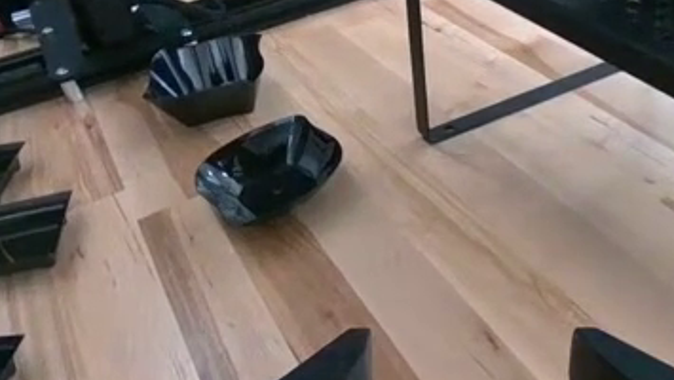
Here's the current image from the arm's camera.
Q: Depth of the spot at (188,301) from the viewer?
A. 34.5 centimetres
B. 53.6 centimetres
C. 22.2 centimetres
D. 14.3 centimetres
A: A
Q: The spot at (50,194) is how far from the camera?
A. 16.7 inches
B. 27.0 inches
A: A
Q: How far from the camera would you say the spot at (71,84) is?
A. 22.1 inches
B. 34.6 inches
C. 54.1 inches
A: A
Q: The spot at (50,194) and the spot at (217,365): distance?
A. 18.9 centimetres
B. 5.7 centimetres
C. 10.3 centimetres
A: A
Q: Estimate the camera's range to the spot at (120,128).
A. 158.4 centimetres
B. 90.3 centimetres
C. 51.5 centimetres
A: C
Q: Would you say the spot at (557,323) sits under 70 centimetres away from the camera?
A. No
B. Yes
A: B
